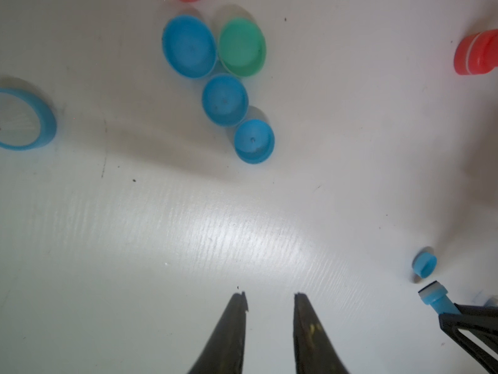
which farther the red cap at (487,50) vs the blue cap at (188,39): red cap
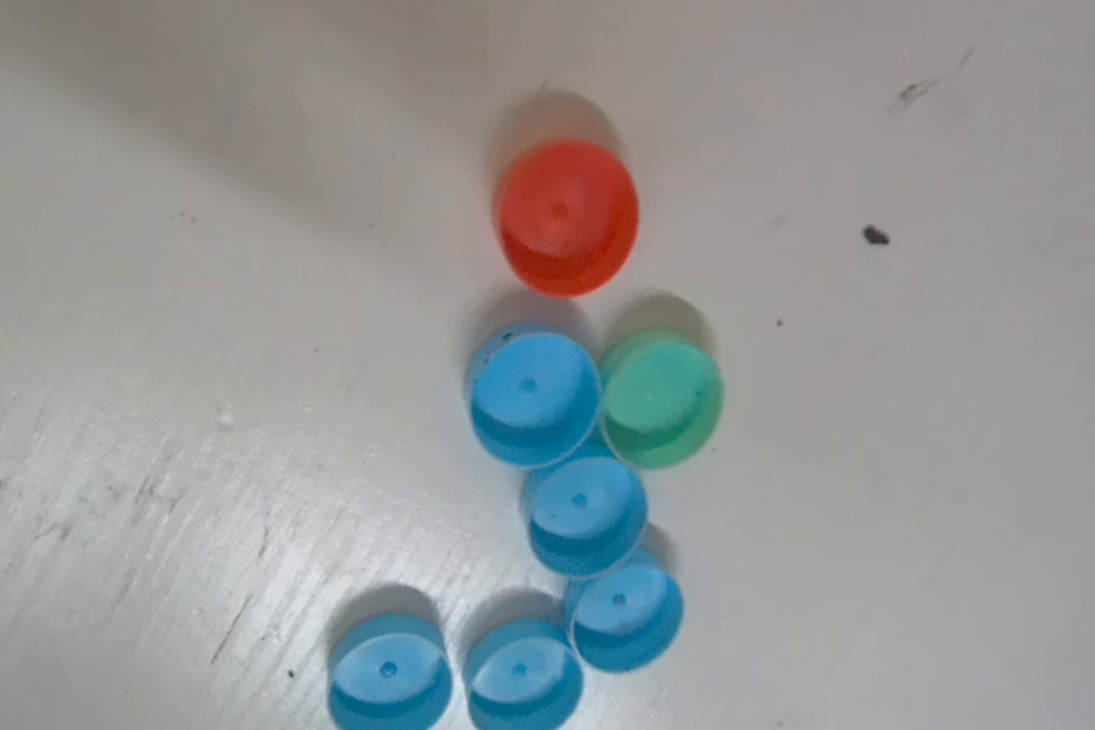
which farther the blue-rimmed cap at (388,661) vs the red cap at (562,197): blue-rimmed cap
